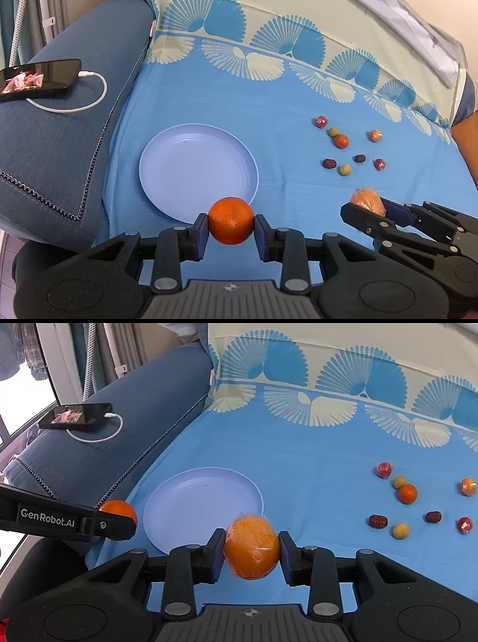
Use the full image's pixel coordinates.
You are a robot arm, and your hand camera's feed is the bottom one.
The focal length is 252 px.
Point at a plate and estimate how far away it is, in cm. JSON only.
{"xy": [201, 500], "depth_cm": 43.6}
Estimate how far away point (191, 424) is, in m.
0.626
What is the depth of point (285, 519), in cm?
40.2
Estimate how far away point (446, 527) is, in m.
0.351
